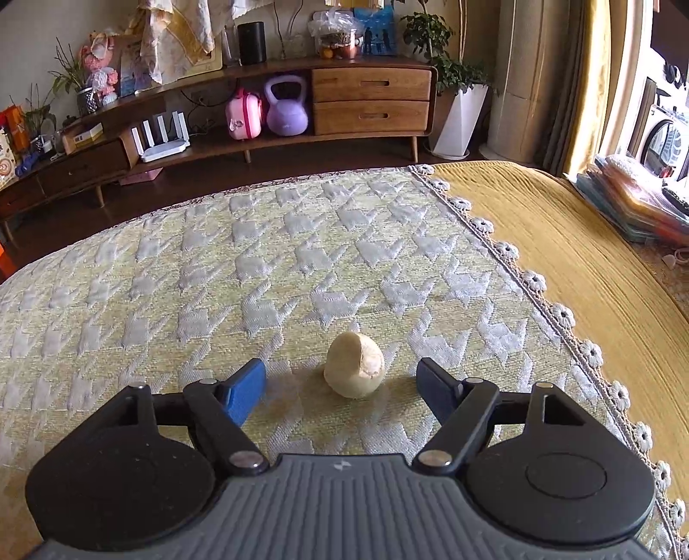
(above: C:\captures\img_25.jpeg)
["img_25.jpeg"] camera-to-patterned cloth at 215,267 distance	22.1 cm.
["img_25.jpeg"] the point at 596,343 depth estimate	16.8 cm.
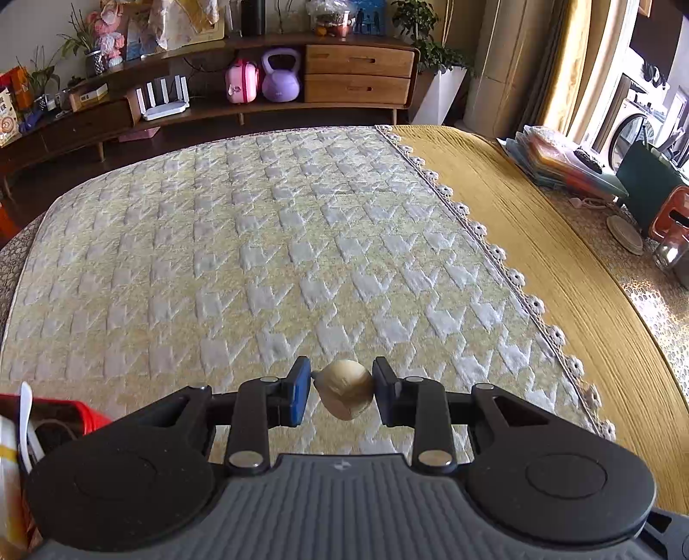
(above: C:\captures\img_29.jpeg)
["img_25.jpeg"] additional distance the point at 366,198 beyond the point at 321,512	23.5 cm.
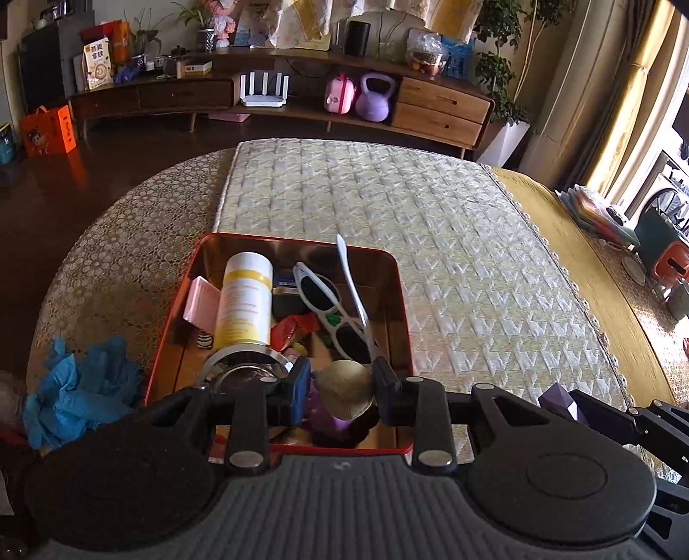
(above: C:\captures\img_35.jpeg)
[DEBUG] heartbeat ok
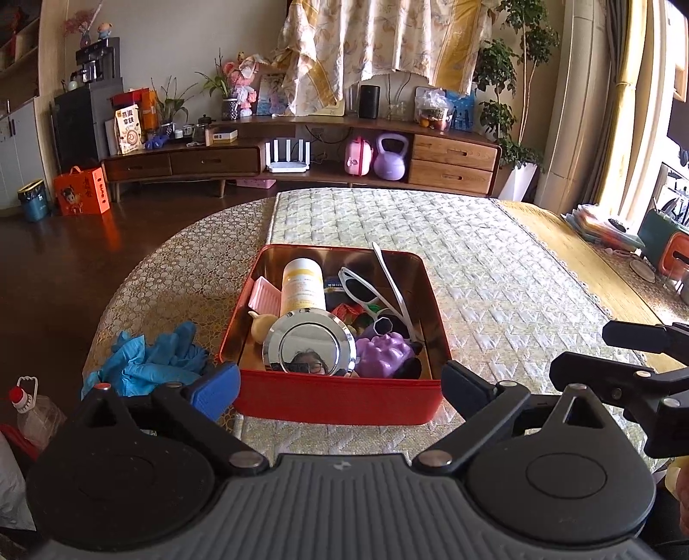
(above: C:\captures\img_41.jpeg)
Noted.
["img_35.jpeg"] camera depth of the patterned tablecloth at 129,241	34.8 cm.
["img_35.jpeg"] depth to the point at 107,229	35.5 cm.
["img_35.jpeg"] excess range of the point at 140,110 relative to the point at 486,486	133.0 cm.
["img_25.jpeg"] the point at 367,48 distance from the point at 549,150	100.4 cm.
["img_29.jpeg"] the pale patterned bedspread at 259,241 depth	29.0 cm.
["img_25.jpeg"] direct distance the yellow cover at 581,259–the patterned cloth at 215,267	30.5 cm.
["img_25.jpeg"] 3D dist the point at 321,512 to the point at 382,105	140.6 cm.
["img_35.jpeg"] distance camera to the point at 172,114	164.8 cm.
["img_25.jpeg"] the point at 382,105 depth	119.1 cm.
